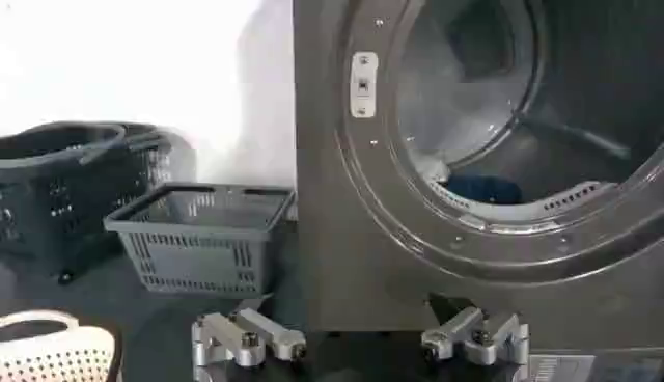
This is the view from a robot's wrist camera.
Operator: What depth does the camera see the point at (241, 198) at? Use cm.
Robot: 65.9 cm.
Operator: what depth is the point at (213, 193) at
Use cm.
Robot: 66.1 cm.
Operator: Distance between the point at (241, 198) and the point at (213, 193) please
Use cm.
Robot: 5.6 cm.
